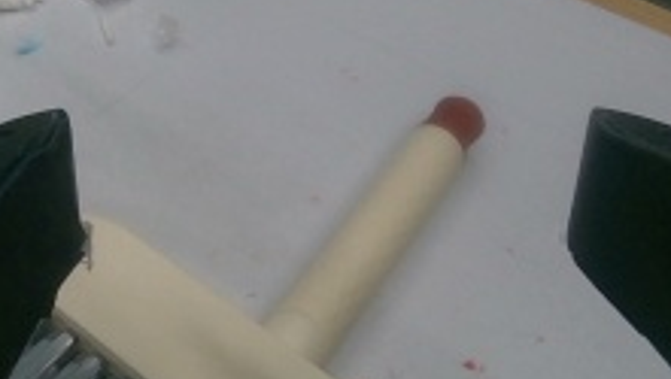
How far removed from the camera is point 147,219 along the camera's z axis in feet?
0.70

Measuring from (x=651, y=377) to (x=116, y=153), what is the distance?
19.5 centimetres

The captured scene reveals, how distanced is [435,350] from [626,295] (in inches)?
5.07

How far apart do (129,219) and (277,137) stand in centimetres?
7.1

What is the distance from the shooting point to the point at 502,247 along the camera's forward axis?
0.25 m

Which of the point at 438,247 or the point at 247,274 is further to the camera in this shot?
the point at 438,247

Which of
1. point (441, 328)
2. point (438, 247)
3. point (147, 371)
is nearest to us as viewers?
point (147, 371)

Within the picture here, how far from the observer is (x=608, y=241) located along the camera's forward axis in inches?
3.64

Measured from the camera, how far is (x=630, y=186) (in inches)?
3.47

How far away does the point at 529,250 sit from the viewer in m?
0.26

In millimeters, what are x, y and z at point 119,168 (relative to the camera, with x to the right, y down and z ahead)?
(-75, -7, 225)

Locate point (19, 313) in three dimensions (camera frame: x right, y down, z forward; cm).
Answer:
(-3.6, 1.4, 7.4)

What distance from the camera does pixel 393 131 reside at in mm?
280

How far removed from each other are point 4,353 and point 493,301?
0.19 meters

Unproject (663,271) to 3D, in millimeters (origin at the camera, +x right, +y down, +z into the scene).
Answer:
(39, 10, 85)

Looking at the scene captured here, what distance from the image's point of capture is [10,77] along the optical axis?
23.7cm

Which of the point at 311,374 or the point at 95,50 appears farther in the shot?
the point at 95,50

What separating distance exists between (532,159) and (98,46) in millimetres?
191

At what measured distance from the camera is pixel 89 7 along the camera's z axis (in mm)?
279

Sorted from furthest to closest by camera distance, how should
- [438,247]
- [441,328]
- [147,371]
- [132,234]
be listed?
1. [438,247]
2. [441,328]
3. [132,234]
4. [147,371]

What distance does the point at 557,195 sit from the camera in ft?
0.93

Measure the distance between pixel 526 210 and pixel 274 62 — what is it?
0.401ft

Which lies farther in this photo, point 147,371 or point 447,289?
point 447,289
